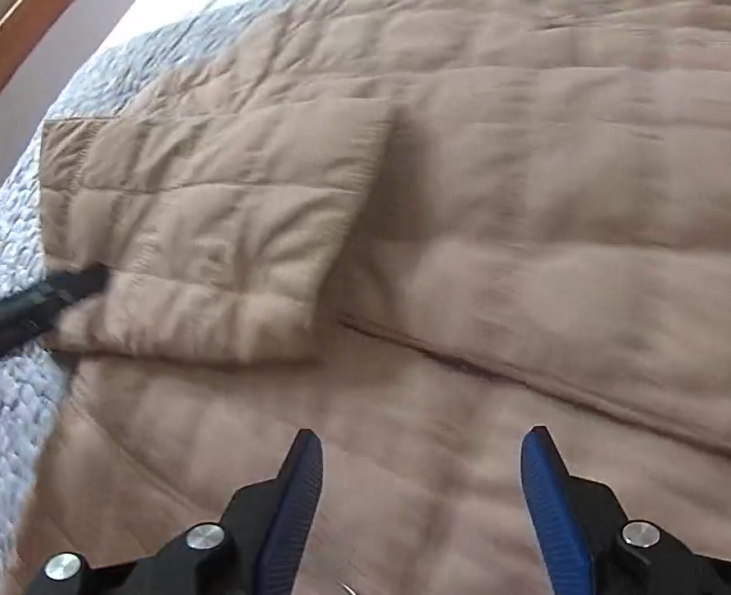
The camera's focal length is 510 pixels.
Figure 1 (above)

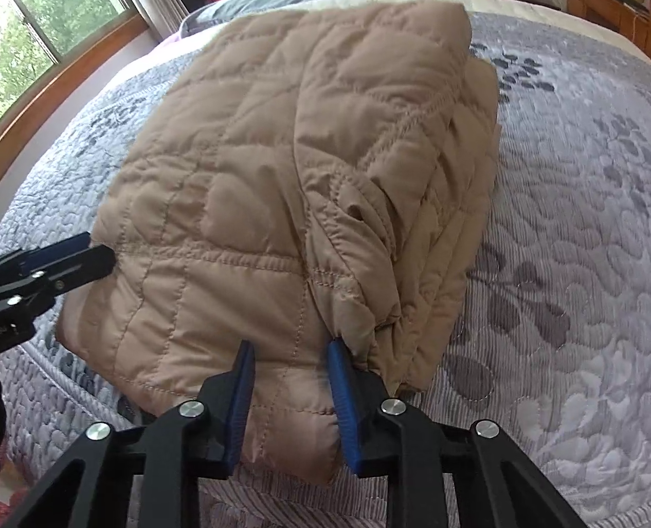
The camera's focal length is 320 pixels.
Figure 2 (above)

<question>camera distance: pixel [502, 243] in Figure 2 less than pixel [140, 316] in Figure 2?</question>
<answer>No</answer>
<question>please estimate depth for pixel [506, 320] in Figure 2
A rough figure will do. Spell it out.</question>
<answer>Six inches</answer>
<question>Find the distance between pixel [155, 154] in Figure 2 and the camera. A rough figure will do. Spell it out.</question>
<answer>Seven inches</answer>
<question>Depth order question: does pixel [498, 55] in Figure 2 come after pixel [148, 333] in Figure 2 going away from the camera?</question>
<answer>Yes</answer>
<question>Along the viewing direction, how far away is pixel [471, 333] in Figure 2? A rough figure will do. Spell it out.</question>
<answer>Six inches</answer>
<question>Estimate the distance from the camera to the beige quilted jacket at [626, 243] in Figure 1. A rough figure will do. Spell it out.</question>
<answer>Six inches</answer>
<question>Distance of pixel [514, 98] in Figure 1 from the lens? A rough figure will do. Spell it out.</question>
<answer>Eight inches</answer>
